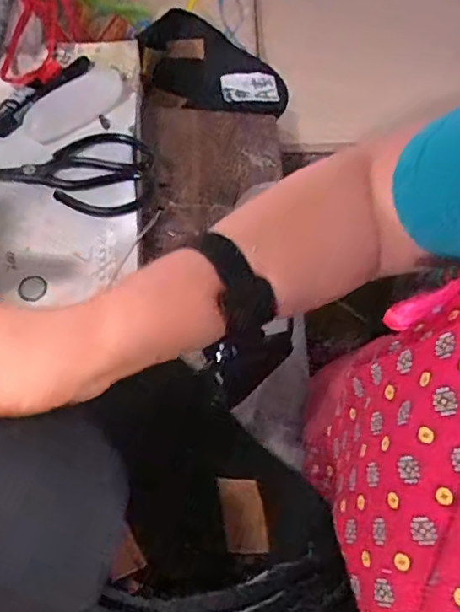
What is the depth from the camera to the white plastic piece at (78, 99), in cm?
55.9
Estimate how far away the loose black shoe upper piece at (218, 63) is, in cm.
74.6
